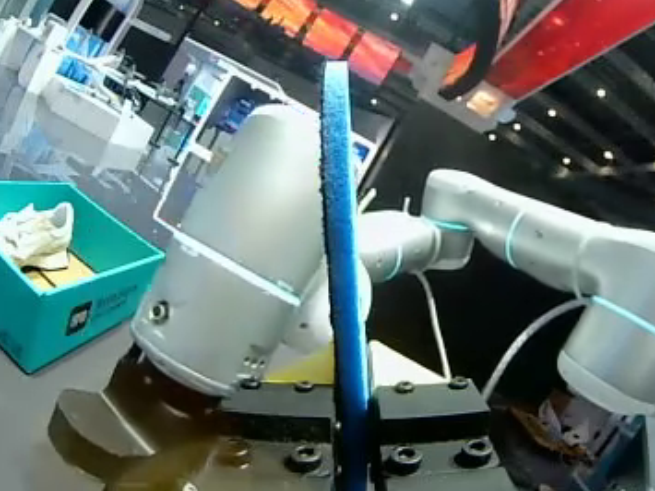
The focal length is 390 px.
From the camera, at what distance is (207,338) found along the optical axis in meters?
0.216

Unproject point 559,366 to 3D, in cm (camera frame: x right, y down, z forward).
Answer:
(23.4, 13.3, 34.0)

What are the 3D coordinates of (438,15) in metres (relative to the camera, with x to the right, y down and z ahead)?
(1.707, -3.644, 5.264)

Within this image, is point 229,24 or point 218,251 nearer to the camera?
point 218,251

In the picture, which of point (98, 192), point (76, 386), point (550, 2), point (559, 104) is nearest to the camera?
point (76, 386)

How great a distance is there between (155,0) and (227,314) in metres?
7.480

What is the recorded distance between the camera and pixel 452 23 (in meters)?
5.253

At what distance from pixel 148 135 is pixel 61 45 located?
1955 millimetres

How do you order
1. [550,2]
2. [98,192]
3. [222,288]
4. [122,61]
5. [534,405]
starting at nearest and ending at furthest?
[222,288]
[534,405]
[98,192]
[550,2]
[122,61]

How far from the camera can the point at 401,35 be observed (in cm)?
596.6

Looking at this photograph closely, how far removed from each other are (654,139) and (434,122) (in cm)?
568.6

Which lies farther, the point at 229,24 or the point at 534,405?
the point at 229,24

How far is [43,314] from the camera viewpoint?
1.315 feet

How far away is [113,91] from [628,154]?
8.677 meters

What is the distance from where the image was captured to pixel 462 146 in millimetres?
2102

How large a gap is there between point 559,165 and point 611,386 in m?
7.316

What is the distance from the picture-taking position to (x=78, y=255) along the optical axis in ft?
2.472

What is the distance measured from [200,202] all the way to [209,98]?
6444mm

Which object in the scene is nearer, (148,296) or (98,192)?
(148,296)

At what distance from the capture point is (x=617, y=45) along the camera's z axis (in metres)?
3.490

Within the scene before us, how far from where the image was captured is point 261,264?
22.2cm

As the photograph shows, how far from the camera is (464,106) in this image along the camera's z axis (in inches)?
233.02

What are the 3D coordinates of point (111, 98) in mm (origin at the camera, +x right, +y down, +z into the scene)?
(-2908, -1813, 4330)
